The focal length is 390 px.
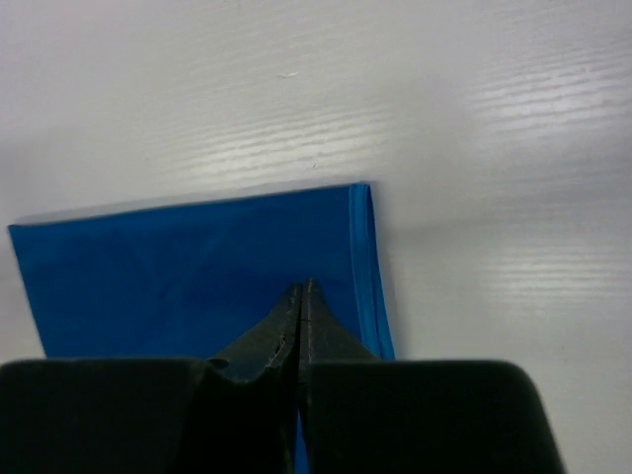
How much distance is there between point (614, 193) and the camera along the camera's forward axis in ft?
0.54

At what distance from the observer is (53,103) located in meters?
0.23

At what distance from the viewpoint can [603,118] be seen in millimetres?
159

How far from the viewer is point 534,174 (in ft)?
0.56

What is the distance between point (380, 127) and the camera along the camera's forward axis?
18.5 centimetres

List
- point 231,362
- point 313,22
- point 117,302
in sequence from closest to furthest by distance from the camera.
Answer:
point 231,362, point 313,22, point 117,302

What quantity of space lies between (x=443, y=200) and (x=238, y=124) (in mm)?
112

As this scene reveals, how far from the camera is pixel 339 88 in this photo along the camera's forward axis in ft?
0.61

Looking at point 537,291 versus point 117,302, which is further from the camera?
point 117,302

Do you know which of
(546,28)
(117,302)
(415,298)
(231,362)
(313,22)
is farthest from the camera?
(117,302)

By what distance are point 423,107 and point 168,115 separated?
13.6cm

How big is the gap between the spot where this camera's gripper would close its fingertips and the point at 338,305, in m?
0.06

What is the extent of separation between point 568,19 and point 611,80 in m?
0.03

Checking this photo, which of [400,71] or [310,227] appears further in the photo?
[310,227]

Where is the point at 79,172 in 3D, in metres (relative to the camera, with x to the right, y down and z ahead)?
(-0.150, -0.043, 0.243)

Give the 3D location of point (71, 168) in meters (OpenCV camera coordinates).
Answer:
(-0.156, -0.045, 0.245)

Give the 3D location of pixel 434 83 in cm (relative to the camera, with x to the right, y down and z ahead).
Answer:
(5.2, -7.0, 17.3)

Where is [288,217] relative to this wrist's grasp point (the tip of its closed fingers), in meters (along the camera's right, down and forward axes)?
(-0.010, -0.031, 0.057)

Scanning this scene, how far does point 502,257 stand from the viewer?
0.18 metres

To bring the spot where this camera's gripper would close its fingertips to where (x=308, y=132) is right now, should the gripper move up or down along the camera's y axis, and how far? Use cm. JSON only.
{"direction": "up", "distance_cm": 7.3}

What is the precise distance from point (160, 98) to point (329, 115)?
9.7 centimetres

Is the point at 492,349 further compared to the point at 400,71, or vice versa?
the point at 492,349

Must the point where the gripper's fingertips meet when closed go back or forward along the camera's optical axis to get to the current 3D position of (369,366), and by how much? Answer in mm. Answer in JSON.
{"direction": "back", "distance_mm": 116}

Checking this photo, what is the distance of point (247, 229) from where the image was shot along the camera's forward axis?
0.22 meters

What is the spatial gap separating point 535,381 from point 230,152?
0.651 ft

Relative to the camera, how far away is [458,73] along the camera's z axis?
0.556 ft

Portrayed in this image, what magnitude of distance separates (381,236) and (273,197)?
60 mm
